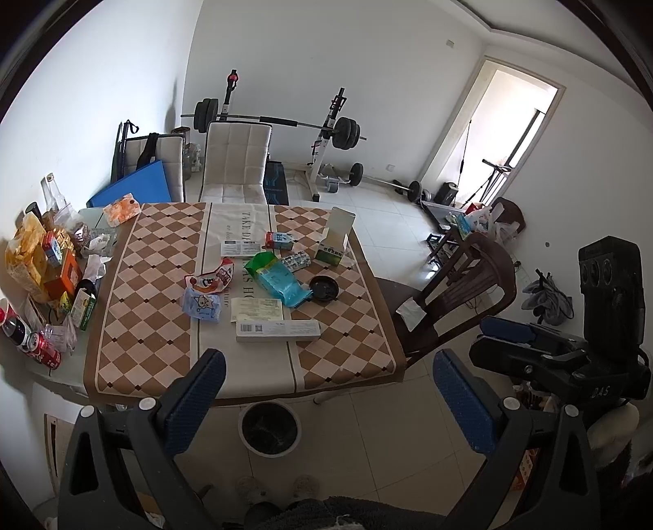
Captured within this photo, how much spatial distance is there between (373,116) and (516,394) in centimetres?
291.7

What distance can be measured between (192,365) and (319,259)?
0.505 metres

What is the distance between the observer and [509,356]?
116mm

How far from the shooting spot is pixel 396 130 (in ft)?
7.619

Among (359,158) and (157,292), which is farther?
(359,158)

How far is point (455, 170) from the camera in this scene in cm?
276.9

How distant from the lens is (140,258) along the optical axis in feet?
1.951

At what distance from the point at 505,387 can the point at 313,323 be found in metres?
1.931

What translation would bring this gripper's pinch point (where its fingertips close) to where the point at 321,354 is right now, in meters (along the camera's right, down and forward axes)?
(-0.022, 0.160, 0.482)

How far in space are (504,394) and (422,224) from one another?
198.2 cm

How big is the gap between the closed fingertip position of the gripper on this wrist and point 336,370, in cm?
50.5

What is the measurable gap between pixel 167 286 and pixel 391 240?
2.003 meters

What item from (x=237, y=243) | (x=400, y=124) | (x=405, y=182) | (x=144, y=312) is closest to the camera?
(x=144, y=312)

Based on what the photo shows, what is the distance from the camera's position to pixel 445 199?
9.669 feet

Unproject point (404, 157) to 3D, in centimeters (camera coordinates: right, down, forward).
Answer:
(86.3, -139.2, 263.1)

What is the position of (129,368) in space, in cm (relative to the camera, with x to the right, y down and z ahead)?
(-46.1, 21.0, 41.4)

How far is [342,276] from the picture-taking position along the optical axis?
2.640 ft

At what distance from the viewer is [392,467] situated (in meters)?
1.017

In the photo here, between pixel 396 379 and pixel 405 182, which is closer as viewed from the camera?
pixel 396 379

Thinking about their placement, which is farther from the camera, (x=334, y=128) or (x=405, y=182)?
(x=405, y=182)

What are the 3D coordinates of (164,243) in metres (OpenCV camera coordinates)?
(-0.516, -0.104, 0.660)

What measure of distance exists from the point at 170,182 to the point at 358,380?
1.266m

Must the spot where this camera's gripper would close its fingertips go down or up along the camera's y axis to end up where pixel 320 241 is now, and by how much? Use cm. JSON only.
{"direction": "up", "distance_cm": 14.7}

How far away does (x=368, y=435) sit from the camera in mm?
1116

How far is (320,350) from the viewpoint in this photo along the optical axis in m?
0.619

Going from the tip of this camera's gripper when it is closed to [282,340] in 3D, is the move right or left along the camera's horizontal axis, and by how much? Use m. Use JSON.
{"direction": "left", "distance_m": 0.119}

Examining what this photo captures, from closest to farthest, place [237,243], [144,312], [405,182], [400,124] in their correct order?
1. [144,312]
2. [237,243]
3. [400,124]
4. [405,182]
